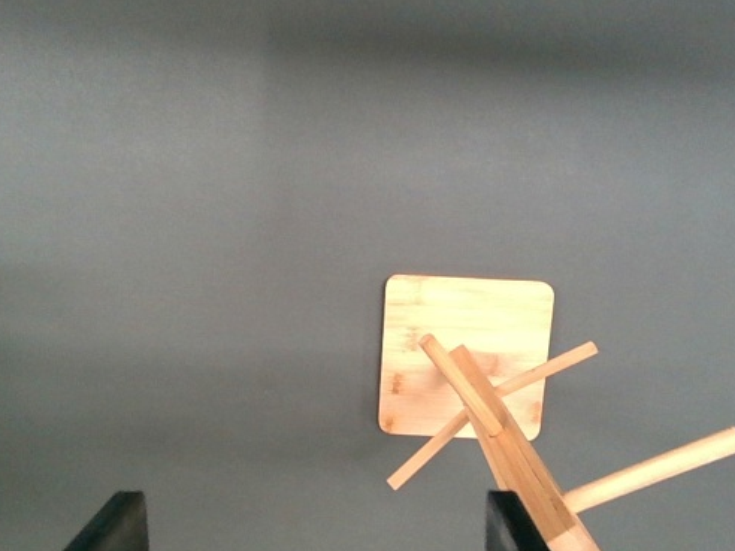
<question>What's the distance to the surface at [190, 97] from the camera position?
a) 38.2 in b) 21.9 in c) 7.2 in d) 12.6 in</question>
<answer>b</answer>
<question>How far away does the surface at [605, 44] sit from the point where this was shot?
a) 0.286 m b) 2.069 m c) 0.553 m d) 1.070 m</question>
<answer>c</answer>
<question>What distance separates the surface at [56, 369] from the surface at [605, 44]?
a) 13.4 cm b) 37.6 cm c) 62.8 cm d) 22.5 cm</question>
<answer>c</answer>
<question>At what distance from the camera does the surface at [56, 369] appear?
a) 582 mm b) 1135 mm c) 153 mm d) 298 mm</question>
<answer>a</answer>
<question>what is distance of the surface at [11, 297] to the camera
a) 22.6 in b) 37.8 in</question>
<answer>a</answer>
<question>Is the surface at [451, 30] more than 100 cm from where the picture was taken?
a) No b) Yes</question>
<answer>a</answer>
